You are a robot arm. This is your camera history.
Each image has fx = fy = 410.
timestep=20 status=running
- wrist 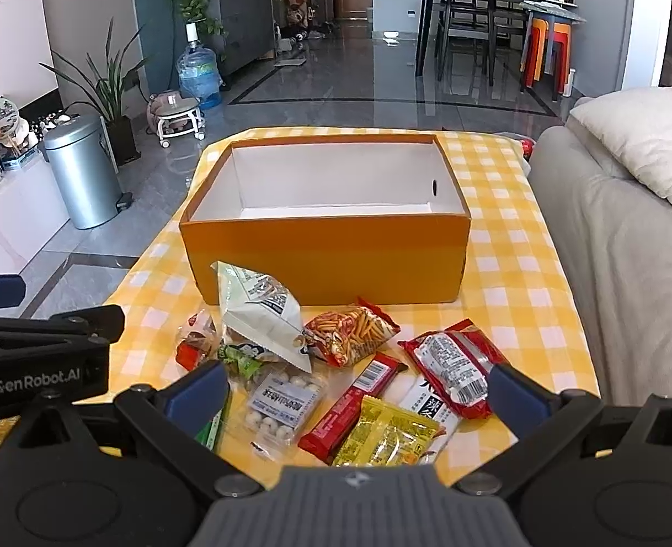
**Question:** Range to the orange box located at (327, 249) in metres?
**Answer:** 0.409

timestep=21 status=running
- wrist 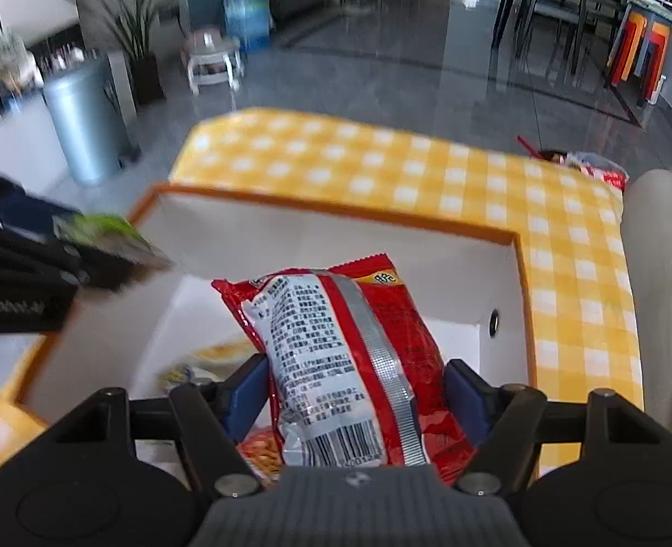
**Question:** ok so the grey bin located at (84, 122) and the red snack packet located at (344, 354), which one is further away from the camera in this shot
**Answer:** grey bin

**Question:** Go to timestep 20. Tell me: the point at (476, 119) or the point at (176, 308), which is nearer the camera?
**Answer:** point at (176, 308)

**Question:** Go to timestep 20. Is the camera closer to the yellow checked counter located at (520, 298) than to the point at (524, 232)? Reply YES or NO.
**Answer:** YES

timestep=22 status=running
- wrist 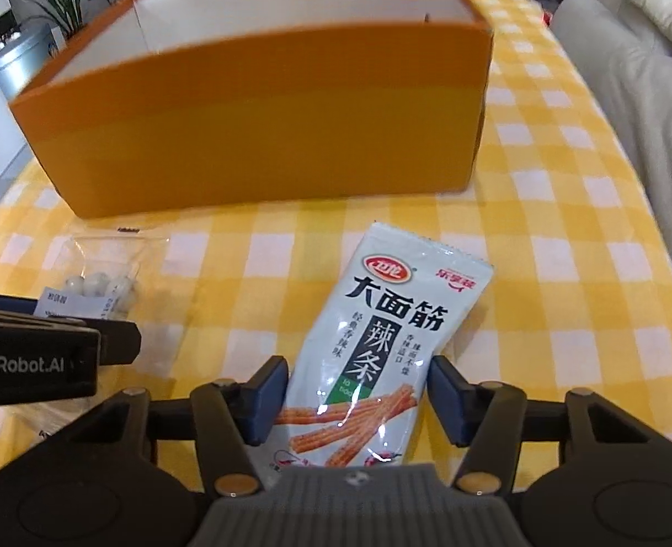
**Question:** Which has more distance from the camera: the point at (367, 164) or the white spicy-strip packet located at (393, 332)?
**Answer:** point at (367, 164)

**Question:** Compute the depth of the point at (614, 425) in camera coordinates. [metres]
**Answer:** 0.070

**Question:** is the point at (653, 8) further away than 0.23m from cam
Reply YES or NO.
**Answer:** YES

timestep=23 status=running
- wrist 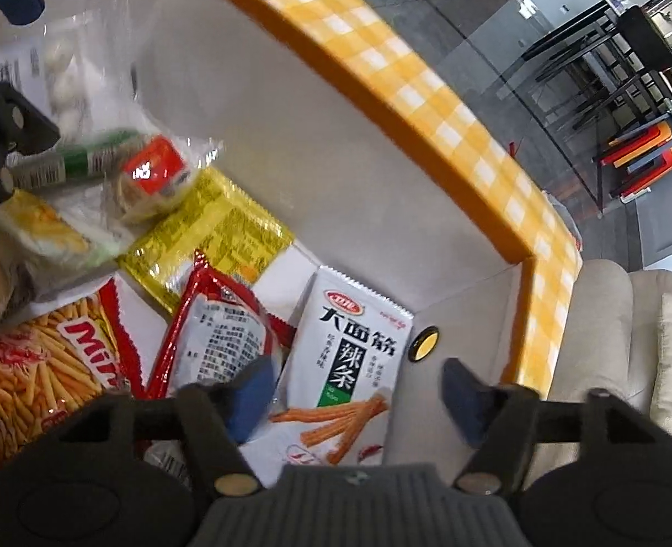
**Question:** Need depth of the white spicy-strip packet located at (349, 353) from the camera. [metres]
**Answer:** 0.196

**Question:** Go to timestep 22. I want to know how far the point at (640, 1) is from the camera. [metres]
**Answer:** 0.425

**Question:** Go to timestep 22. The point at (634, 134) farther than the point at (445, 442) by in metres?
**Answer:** 0.273

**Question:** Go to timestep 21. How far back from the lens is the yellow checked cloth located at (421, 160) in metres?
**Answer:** 0.542

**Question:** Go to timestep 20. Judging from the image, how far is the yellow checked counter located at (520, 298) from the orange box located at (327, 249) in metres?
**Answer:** 0.232

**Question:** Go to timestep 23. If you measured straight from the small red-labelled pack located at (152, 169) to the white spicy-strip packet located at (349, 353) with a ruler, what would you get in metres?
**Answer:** 0.125

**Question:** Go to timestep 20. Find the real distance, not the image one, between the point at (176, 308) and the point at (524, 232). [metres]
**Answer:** 0.477

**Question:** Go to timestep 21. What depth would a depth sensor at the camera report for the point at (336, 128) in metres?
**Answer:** 0.601

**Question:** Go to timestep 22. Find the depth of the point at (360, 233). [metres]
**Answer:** 0.241

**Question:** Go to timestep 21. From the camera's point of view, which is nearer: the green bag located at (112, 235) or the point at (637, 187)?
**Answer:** green bag located at (112, 235)

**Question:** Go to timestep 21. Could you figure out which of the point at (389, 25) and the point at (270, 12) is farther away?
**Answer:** point at (389, 25)

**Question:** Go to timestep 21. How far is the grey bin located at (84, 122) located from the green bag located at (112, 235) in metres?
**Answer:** 1.219

